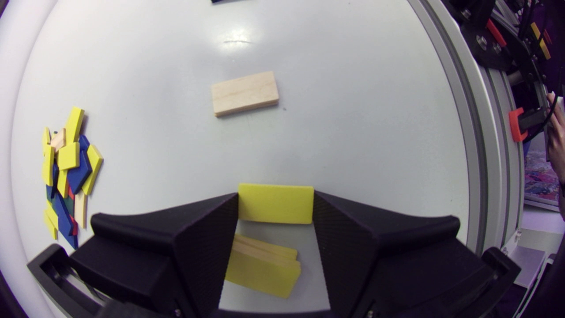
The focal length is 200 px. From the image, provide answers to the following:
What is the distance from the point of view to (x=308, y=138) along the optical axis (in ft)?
0.391

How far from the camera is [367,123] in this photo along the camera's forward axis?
0.119 metres

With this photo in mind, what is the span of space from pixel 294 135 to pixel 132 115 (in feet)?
0.405

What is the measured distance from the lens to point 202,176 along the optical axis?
119 mm

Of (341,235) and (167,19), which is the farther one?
(167,19)

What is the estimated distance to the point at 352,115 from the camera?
4.71 inches

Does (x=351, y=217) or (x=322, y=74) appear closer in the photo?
(x=351, y=217)

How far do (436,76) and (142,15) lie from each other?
0.930ft

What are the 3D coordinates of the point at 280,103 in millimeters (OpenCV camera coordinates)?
(4, -25, 122)

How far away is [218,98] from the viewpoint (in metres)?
0.115

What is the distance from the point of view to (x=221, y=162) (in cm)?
11.9

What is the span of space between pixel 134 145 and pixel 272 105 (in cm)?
10.5

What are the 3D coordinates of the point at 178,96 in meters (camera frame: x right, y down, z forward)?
(-0.067, -0.033, 0.126)

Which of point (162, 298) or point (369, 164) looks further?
point (369, 164)

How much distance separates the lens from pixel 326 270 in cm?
9.5

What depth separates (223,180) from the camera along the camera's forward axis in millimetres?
118

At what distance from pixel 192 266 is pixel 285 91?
0.351 ft

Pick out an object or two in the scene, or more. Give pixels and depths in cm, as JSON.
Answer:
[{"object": "yellow brick", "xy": [276, 203], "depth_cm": 13.9}]
